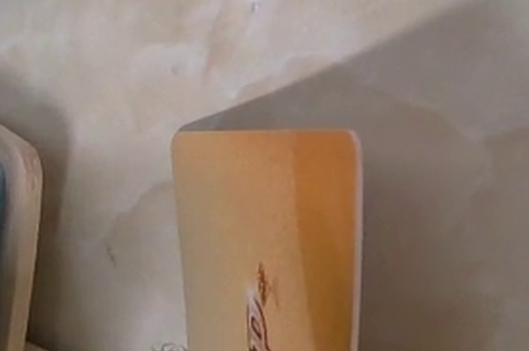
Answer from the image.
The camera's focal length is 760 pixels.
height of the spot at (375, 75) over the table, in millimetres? 0 millimeters
